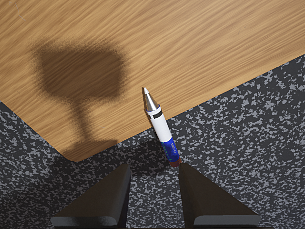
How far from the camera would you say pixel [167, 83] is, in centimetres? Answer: 13.8 centimetres
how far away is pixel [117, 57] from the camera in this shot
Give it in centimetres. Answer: 12.8 centimetres
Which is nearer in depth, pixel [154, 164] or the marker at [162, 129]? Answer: the marker at [162, 129]
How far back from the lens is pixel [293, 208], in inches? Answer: 9.0 inches
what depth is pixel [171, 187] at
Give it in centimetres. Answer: 20.8 centimetres
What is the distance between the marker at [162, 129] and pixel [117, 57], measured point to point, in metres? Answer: 0.075 metres
